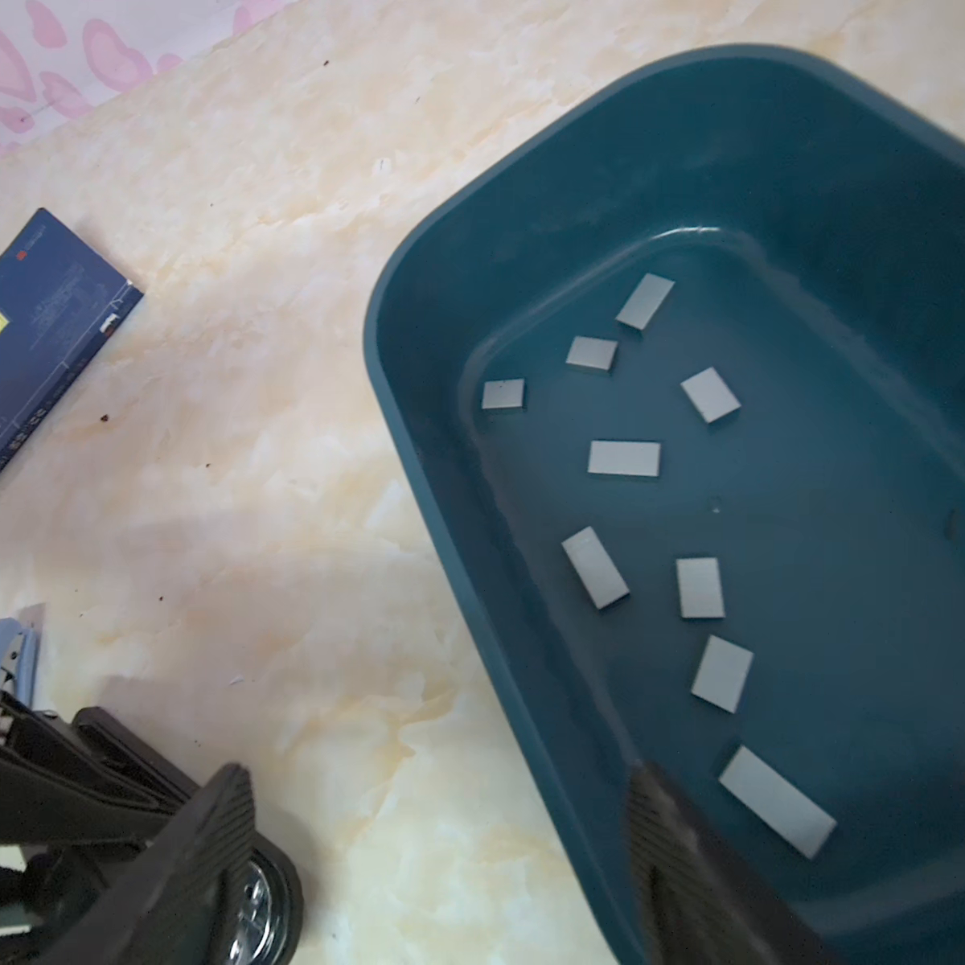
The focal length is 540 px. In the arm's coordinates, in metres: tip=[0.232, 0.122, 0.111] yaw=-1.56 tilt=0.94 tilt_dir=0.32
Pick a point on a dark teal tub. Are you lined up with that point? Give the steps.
Dark teal tub: pixel (877, 151)
Where the gripper would land if lowered vertically: (547, 765)
Gap right in the picture ~ 0.119 m
Gap up in the picture ~ 0.150 m
Picture right, in the arm's axes = (cos(yaw), sin(yaw)) = (cos(-1.56), sin(-1.56)) = (0.011, -1.000)
Picture up, in the arm's axes = (-sin(yaw), cos(yaw)) = (1.000, 0.011)
Move = gap right * picture right + gap up * picture up = 0.119 * (0.011, -1.000) + 0.150 * (1.000, 0.011) = (0.151, -0.117) m
Goal = tip + move = (0.232, 0.122) + (0.151, -0.117) = (0.383, 0.005) m
Length of the move = sqrt(0.151**2 + (-0.117)**2) = 0.191 m
Lined up (within 0.02 m)? 0.191 >= 0.02, so no
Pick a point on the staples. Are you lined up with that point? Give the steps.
Staples: pixel (624, 457)
Where the gripper would land if lowered vertically: (547, 765)
Gap right in the picture ~ 0.039 m
Gap up in the picture ~ 0.098 m
Picture right, in the arm's axes = (cos(yaw), sin(yaw)) = (cos(-1.56), sin(-1.56)) = (0.011, -1.000)
Picture up, in the arm's axes = (-sin(yaw), cos(yaw)) = (1.000, 0.011)
Move = gap right * picture right + gap up * picture up = 0.039 * (0.011, -1.000) + 0.098 * (1.000, 0.011) = (0.098, -0.038) m
Goal = tip + move = (0.232, 0.122) + (0.098, -0.038) = (0.330, 0.084) m
Length of the move = sqrt(0.098**2 + (-0.038)**2) = 0.105 m
Lined up (within 0.02 m)? 0.105 >= 0.02, so no
